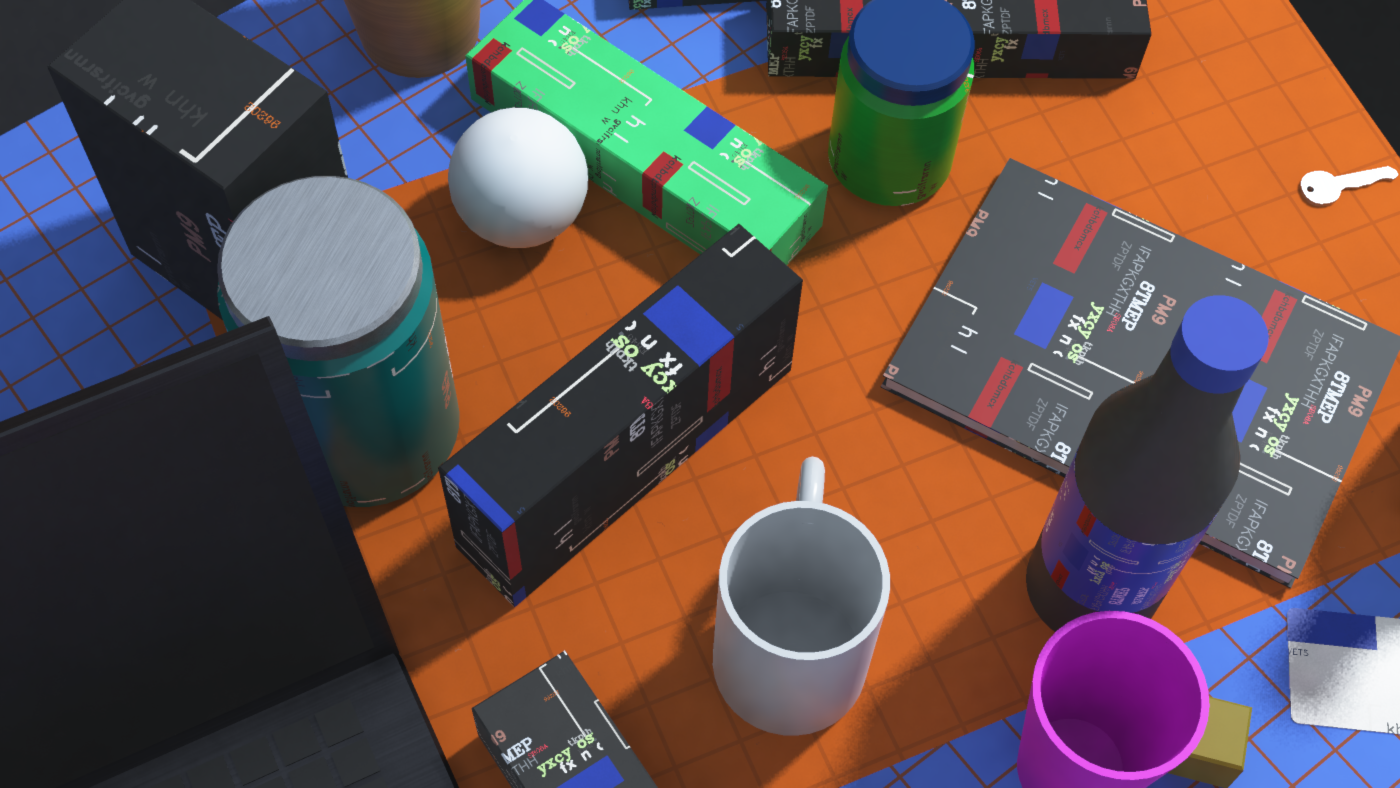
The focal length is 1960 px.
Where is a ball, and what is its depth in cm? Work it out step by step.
Pixel: (517, 177)
Endpoints: (448, 178), (587, 178)
Apparent size = 587 - 448 = 139 px
True size ~ 6.5 cm
Distance = focal length * true size / apparent size = 1960 * 6.5 / 139 = 91.7 cm
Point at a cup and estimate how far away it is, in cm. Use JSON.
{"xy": [1111, 705], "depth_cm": 83.0}
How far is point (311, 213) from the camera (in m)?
0.788
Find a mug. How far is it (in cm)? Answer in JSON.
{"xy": [798, 605], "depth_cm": 87.2}
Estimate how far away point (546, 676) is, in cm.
81.8
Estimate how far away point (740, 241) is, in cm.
86.4
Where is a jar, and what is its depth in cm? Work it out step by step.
Pixel: (900, 99)
Endpoints: (836, 91), (964, 109)
Apparent size = sqrt((964 - 836)**2 + (109 - 91)**2) = 129 px
True size ~ 6.0 cm
Distance = focal length * true size / apparent size = 1960 * 6.0 / 129 = 91.2 cm
